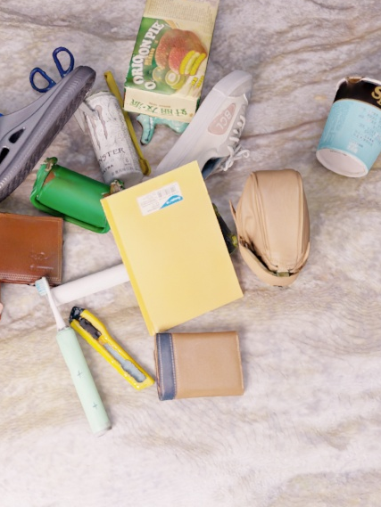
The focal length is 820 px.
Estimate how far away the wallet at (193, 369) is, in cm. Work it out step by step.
Edges: (155, 365), (241, 365)
Actual size parallel to the image plane ≈ 11.5 cm
Size in the image = 241 − 155 = 86 px
Depth = focal length × actual size / size in the image = 820 × 11.5 / 86 = 109.7 cm
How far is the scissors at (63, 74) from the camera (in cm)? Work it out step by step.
Edges: (31, 71), (83, 127)
Actual size parallel to the image plane ≈ 11.7 cm
Size in the image = √((83 − 31)² + (127 − 71)²) = 76 px
Depth = focal length × actual size / size in the image = 820 × 11.7 / 76 = 126.2 cm
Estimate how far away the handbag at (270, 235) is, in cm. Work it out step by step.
Edges: (262, 170), (284, 286)
Actual size parallel to the image plane ≈ 15.8 cm
Size in the image = √((284 − 262)² + (286 − 170)²) = 118 px
Depth = focal length × actual size / size in the image = 820 × 15.8 / 118 = 109.8 cm
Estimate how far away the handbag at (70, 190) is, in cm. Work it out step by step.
Edges: (29, 196), (109, 228)
Actual size parallel to the image plane ≈ 12.2 cm
Size in the image = √((109 − 29)² + (228 − 196)²) = 86 px
Depth = focal length × actual size / size in the image = 820 × 12.2 / 86 = 116.3 cm
